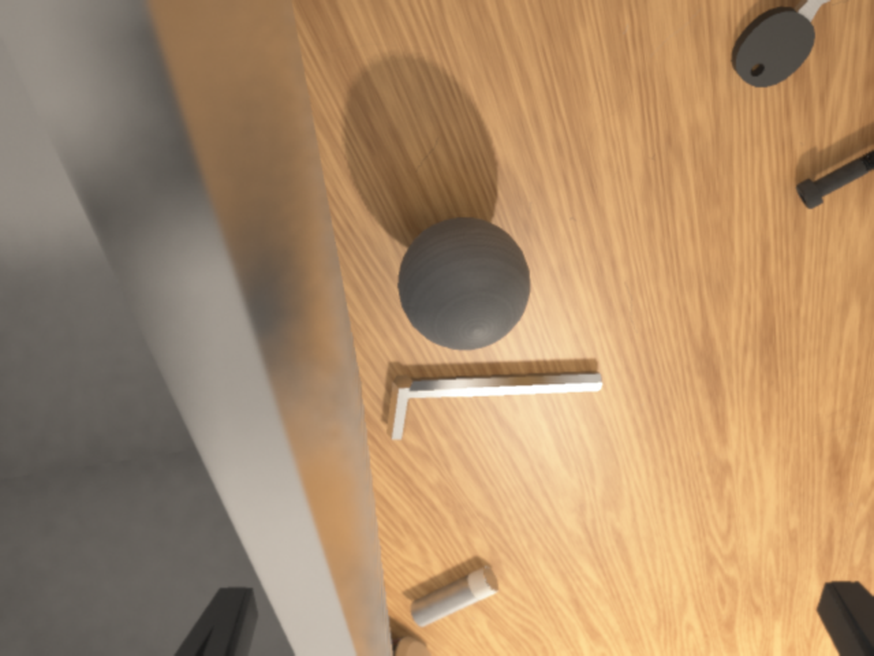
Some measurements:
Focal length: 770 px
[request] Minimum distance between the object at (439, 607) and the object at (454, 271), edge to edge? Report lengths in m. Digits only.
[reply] 0.205
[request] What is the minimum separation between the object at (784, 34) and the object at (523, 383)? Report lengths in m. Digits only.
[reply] 0.123
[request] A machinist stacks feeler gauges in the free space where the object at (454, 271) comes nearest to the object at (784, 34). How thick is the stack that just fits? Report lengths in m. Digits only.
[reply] 0.076
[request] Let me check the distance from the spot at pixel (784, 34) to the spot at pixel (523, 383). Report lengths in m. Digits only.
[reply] 0.146
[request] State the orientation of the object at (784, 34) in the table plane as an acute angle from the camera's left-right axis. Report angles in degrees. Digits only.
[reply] 66
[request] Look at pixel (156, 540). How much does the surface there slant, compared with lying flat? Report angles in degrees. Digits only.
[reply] 90
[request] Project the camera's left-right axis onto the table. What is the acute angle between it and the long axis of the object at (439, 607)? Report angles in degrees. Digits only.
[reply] 37
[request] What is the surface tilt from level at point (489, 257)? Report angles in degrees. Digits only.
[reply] 64
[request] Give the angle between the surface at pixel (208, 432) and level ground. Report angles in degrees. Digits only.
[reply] 0
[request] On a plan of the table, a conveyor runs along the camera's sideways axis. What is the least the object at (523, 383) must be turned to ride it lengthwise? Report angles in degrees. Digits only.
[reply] 7
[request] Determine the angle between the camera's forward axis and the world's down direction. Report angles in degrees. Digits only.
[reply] 47
